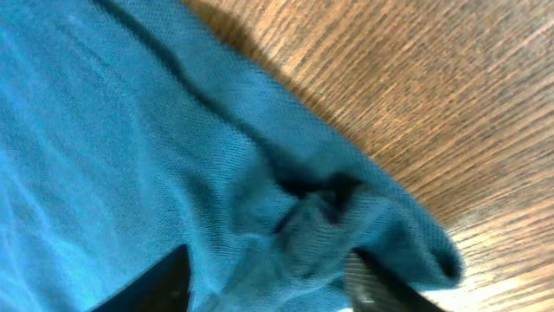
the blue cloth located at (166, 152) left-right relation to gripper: Left.
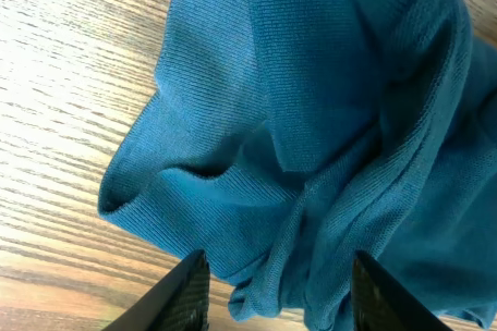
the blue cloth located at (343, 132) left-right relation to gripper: Right.
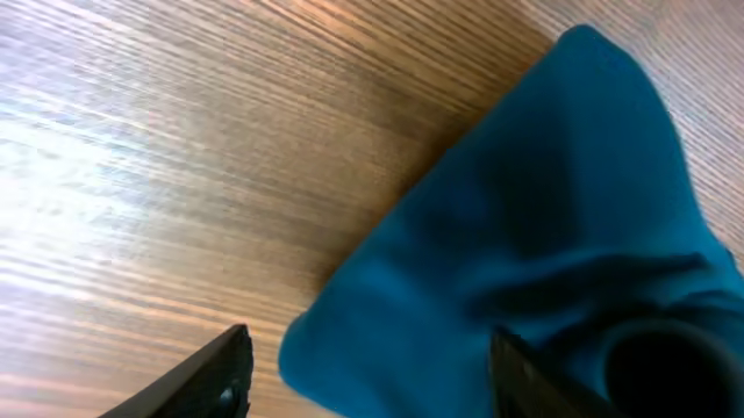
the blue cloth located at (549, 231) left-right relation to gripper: Right.
